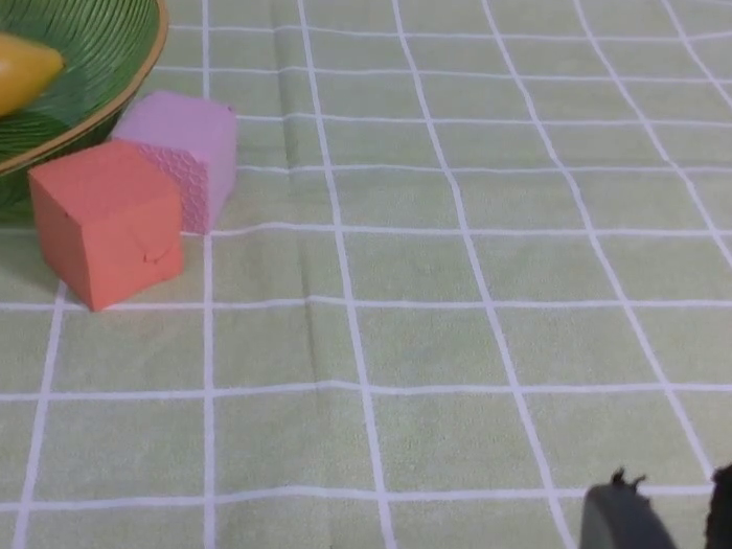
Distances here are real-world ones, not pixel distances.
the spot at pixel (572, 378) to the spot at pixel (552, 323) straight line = 2.5 centimeters
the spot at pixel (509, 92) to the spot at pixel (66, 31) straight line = 19.9 centimeters
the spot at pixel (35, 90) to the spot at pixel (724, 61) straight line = 32.6 centimeters
